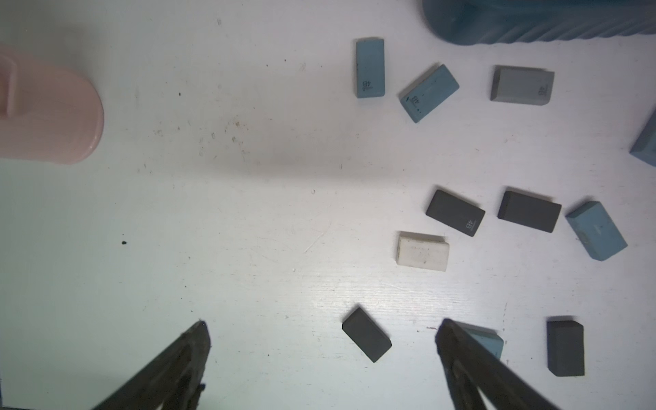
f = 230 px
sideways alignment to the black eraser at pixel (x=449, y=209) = right 0.114 meters
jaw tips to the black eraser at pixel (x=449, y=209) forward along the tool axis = 0.122 meters
